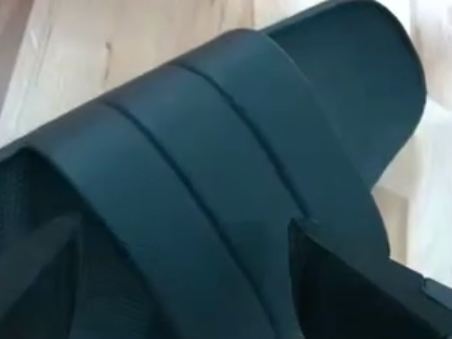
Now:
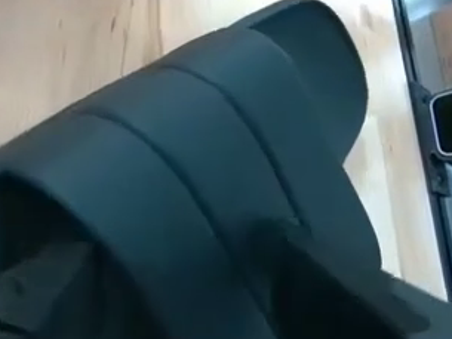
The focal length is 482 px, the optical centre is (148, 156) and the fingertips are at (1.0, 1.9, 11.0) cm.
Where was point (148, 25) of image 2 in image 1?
[243, 3]
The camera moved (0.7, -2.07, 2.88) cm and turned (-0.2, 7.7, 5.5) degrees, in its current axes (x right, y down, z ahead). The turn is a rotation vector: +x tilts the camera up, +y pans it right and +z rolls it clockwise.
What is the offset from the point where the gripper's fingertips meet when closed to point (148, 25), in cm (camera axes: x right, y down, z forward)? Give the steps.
Match in image 1: (243, 3)
Lens distortion: small
Corrected for the turn = (243, 3) rotated by (0.2, -7.7, -5.5) degrees = (162, -2)
Disparity in y = -2 - 25 = -27 px
Pixels from centre = -2 - 156 = -158 px
Depth = (focal length · move down - pixels from centre · move ahead) / disparity = (482 · (-2.07) - (-158) · 2.88) / (-27) = (-997.74 - (-455.04)) / (-27) = -542.7 / (-27) = 20.1 cm
Right of the camera = (x - centre x) · depth / focal length = (148 - 148) · 20.1 / 482 = 0.0 cm
Down from the camera = (y - centre y) · depth / focal length = (25 - 156) · 20.1 / 482 = -5.5 cm
Offset = (right, down, depth) - fingertips = (0.0, -5.5, 20.1) - (1.0, 1.9, 11.0) = (-1.0, -7.4, 9.1) cm
Between the fingers? no
